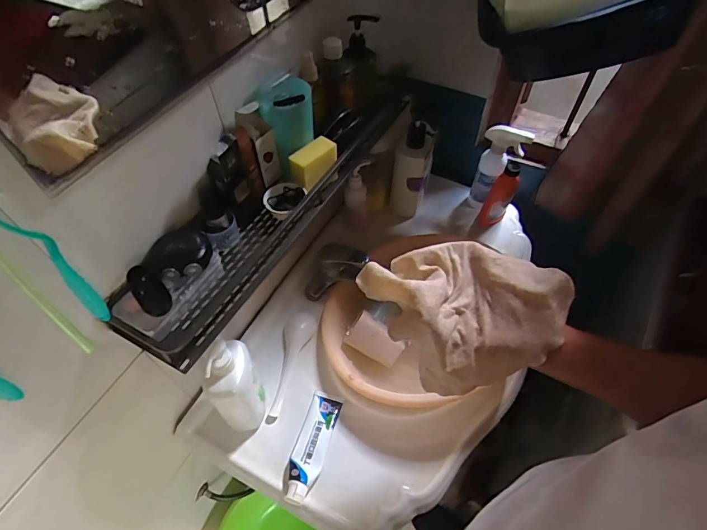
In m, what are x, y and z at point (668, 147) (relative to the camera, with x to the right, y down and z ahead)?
(0.531, -0.198, 0.726)

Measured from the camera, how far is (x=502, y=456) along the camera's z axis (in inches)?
49.52

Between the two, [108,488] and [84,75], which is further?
[108,488]

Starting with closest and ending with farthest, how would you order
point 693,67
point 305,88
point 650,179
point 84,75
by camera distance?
point 305,88 < point 693,67 < point 650,179 < point 84,75

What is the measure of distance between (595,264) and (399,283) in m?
0.591

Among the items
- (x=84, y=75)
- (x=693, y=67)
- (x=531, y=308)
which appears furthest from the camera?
(x=84, y=75)

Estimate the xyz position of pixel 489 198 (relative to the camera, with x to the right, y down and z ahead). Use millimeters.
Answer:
(297, -144, 935)

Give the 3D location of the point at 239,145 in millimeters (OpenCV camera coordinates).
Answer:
(-142, -149, 533)

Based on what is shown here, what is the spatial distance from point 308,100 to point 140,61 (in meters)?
0.732

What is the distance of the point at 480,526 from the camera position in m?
0.422

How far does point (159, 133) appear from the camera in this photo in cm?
49.5

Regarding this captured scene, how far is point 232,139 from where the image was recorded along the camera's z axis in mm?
518

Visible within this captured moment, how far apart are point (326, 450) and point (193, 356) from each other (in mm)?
310

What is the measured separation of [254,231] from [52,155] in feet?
1.159

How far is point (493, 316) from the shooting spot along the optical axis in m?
0.487

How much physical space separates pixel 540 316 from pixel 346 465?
15.60 inches

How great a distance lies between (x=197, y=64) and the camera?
1.153 metres

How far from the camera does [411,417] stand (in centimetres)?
73.9

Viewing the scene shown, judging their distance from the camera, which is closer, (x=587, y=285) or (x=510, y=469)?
(x=587, y=285)

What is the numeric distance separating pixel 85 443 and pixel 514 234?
49.50 inches

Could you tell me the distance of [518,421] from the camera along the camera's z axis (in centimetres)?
125.5

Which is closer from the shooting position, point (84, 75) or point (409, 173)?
point (409, 173)

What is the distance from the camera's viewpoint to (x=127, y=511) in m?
1.217
